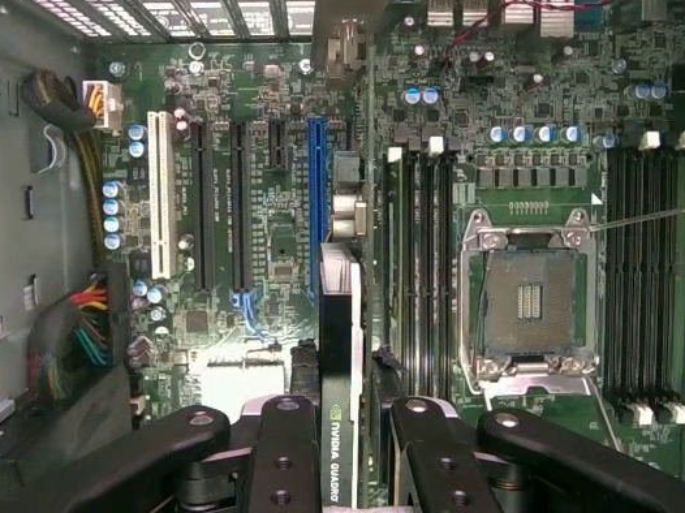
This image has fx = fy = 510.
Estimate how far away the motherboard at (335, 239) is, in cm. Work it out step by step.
Actual size ~ 31.4 cm
Endpoints: (106, 241), (683, 238)
Size in the image = sqrt((683 - 106)**2 + (241 - 238)**2) = 577 px
Distance from the camera = focal length * actual size / size in the image = 510 * 31.4 / 577 = 27.8 cm
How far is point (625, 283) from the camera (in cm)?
28.2
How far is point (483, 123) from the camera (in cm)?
27.7
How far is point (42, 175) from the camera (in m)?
0.229
